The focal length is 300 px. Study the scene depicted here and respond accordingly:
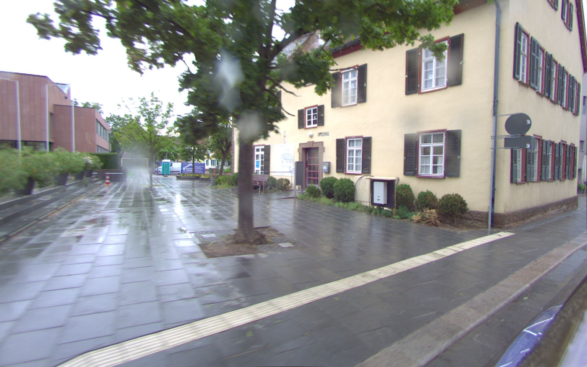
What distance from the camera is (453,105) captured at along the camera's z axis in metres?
9.99

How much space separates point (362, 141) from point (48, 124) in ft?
115

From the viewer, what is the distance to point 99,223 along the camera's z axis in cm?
757

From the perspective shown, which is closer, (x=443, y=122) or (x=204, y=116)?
(x=204, y=116)

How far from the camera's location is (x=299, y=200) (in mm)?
13428

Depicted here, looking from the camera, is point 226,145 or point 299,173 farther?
point 226,145

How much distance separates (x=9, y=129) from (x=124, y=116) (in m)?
21.3

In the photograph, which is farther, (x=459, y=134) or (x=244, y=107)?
(x=459, y=134)

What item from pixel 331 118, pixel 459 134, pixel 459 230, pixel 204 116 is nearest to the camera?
pixel 204 116

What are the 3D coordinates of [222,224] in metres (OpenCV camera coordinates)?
(-1.72, 1.08, 7.70)

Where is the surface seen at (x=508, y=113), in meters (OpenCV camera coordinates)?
(6.39, -1.85, 8.86)

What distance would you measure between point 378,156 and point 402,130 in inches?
55.3

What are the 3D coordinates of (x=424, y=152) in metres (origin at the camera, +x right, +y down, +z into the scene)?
(4.95, -0.98, 11.12)

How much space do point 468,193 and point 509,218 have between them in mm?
1264

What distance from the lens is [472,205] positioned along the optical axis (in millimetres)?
9632

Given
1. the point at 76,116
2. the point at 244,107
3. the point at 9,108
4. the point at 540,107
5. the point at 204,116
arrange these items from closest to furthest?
1. the point at 204,116
2. the point at 244,107
3. the point at 540,107
4. the point at 9,108
5. the point at 76,116

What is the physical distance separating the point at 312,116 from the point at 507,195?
9.11 m

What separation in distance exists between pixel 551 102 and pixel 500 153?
17.2 feet

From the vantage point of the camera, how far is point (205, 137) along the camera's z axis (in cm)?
516

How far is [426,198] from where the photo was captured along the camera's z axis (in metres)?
9.80

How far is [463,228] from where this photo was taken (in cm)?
855

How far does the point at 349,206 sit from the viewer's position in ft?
37.1

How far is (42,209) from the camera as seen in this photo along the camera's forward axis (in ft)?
29.0
